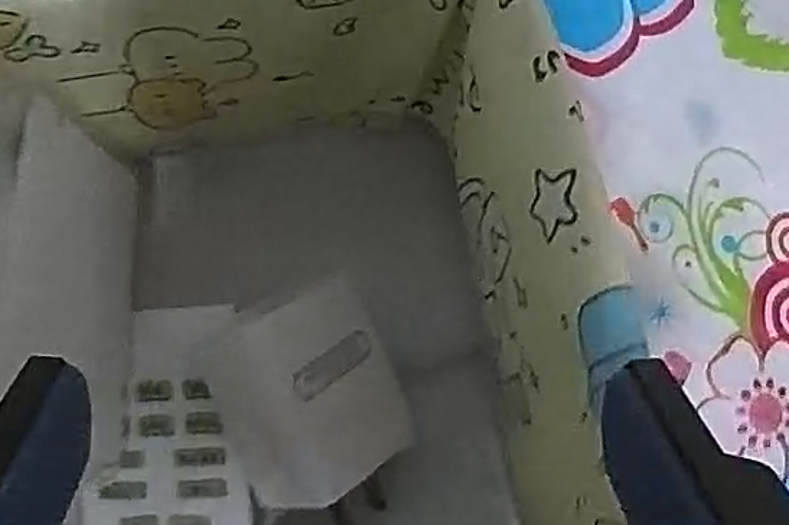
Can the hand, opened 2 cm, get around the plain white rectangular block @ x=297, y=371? No
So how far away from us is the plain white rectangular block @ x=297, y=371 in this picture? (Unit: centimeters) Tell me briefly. Depth: 19.3 cm.
